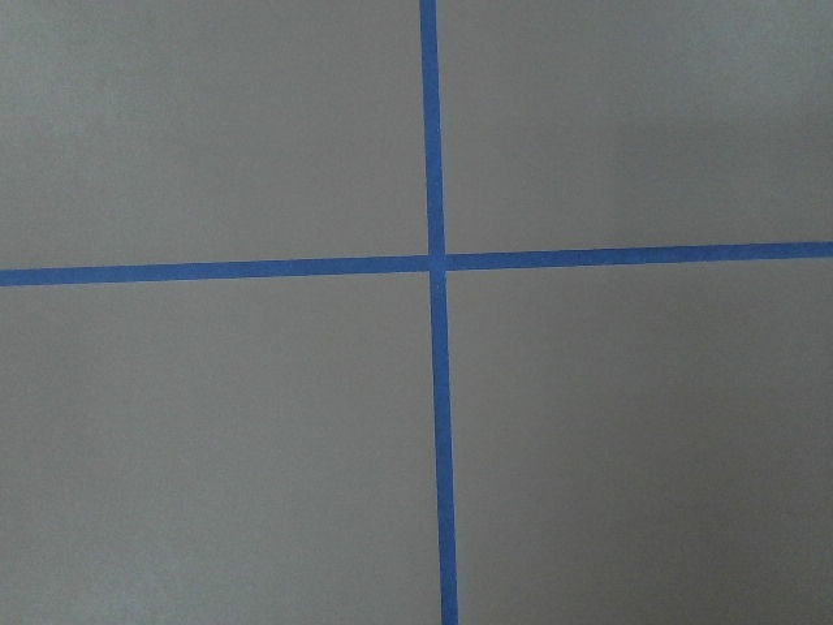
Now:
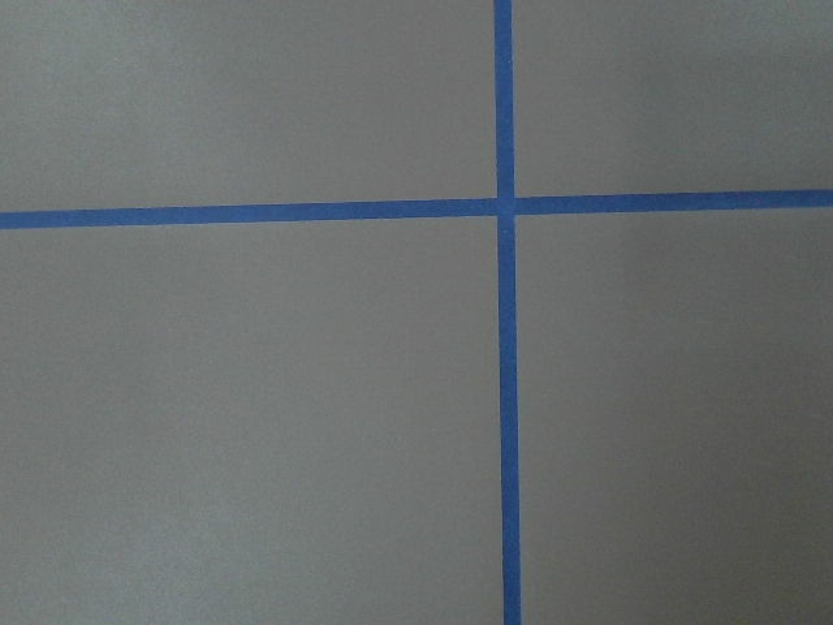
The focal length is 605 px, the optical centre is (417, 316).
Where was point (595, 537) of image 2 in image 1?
[528, 572]
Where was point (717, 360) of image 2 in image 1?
[635, 402]
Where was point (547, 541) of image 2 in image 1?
[483, 578]
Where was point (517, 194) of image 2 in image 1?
[447, 252]
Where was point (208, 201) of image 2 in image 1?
[154, 259]
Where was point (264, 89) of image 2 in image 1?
[208, 153]
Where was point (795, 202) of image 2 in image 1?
[700, 257]
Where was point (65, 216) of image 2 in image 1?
[13, 275]
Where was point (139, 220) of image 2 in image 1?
[86, 279]
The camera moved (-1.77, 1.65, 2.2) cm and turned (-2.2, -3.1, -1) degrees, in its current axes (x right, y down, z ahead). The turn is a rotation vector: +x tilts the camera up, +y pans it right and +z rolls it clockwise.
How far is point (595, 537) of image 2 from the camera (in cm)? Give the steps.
Same point in image 1: (528, 572)
Lens distortion: small
Corrected for the turn = (528, 572) rotated by (2.2, 3.1, 1) degrees = (556, 550)
Disparity in x = 556 - 595 = -39 px
Pixels from centre = 556 - 417 = 139 px
Depth = (focal length × move right - pixels from centre × move ahead) / disparity = (605 × (-1.77) - 139 × 2.2) / (-39) = (-1070.85 - 305.8) / (-39) = -1376.65 / (-39) = 35.3 cm
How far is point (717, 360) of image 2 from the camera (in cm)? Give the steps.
Same point in image 1: (635, 402)
Lens distortion: small
Corrected for the turn = (635, 402) rotated by (2.2, 3.1, 1) degrees = (670, 384)
Disparity in x = 670 - 717 = -47 px
Pixels from centre = 670 - 417 = 253 px
Depth = (focal length × move right - pixels from centre × move ahead) / disparity = (605 × (-1.77) - 253 × 2.2) / (-47) = (-1070.85 - 556.6) / (-47) = -1627.45 / (-47) = 34.6 cm
